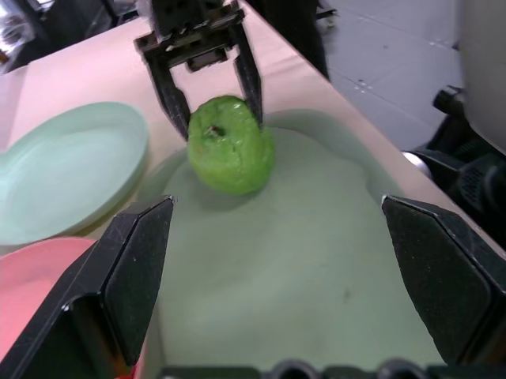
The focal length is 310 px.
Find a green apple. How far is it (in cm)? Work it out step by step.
Position in the image: (231, 153)
Edges: (230, 96), (230, 193)
Apparent size = 193 - 96 = 97 px
Actual size ~ 7.2 cm
Depth = focal length * actual size / apparent size = 310 * 7.2 / 97 = 23.0 cm
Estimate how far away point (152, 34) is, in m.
0.210
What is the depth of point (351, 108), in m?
0.297
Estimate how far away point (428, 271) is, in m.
0.079
